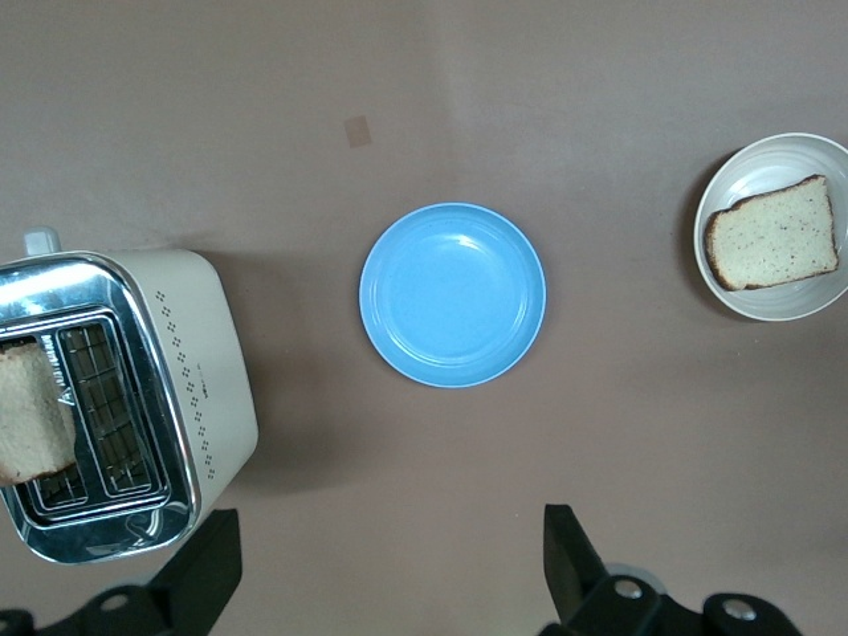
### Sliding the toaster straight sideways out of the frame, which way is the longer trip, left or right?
right

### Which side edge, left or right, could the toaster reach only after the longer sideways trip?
right

